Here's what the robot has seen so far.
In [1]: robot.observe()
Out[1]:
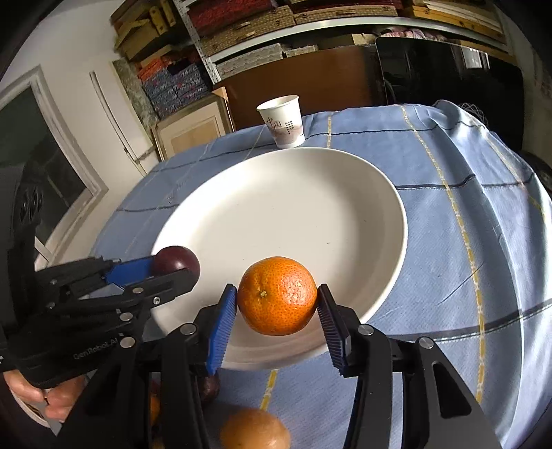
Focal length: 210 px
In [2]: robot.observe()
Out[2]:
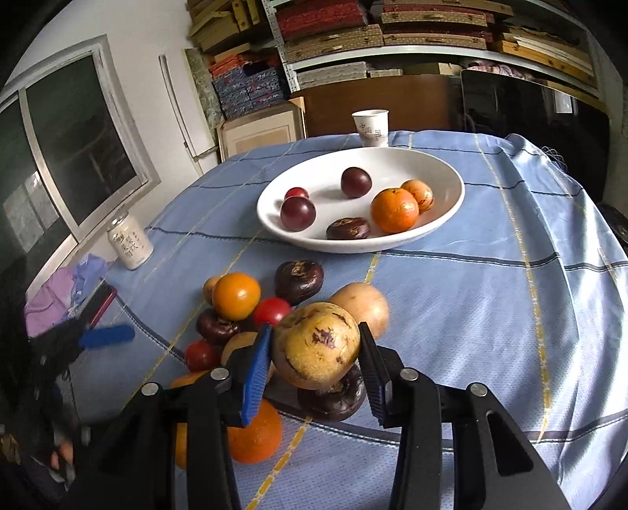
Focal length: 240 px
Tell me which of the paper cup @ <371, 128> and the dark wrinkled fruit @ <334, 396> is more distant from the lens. paper cup
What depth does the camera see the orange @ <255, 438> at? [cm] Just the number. 10.5
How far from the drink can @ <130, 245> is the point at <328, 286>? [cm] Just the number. 34.3
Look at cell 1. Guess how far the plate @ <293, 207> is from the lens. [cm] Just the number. 23.6
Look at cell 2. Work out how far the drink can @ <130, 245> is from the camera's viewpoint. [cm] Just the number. 31.6
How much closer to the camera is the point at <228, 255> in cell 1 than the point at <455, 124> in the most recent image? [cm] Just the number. 69.4
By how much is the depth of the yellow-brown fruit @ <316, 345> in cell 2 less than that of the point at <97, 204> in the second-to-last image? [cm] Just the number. 87.8
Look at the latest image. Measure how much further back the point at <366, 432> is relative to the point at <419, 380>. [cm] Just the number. 4.9
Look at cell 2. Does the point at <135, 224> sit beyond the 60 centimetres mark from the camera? no
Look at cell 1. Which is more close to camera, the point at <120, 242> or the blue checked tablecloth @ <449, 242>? blue checked tablecloth @ <449, 242>
